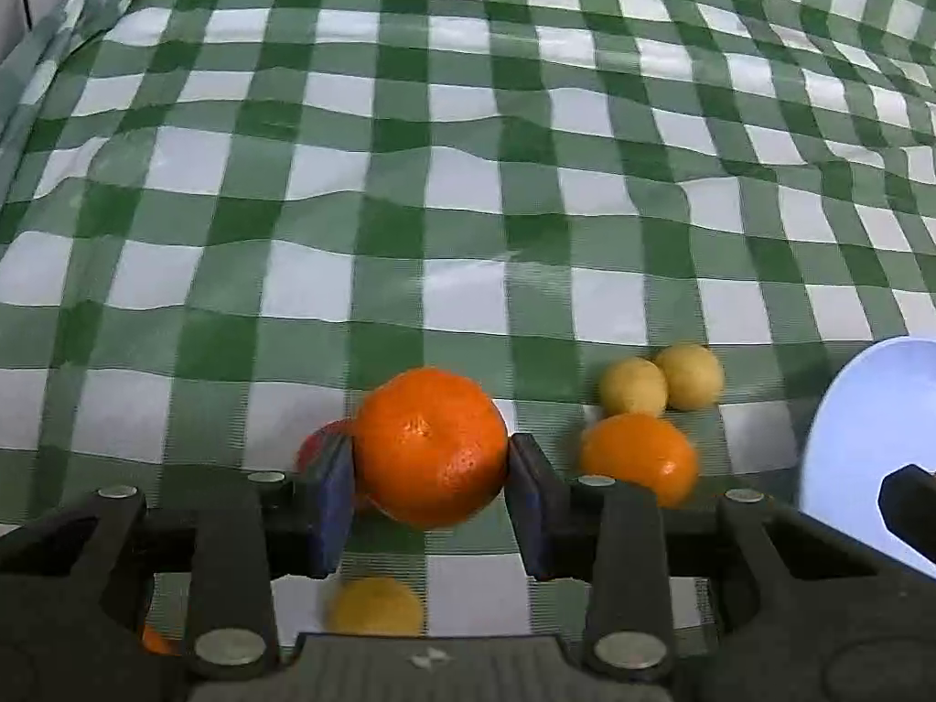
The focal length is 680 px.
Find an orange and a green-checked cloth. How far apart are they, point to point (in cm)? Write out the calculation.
Orange: pixel (430, 439), depth: about 13.9 cm
Green-checked cloth: pixel (532, 30), depth: about 37.2 cm
Gap in the image plane: about 18.8 cm
Depth gap = 37.2 - 13.9 = 23.3 cm
Distance = sqrt(gap in the image plane^2 + depth gap^2) = sqrt(18.8^2 + 23.3^2) = 29.9 cm
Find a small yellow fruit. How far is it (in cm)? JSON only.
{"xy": [693, 373], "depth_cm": 24.5}
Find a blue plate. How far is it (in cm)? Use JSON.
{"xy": [908, 398], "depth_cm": 25.5}
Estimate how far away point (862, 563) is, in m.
0.07
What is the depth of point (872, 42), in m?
0.44
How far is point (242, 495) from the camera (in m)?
0.09
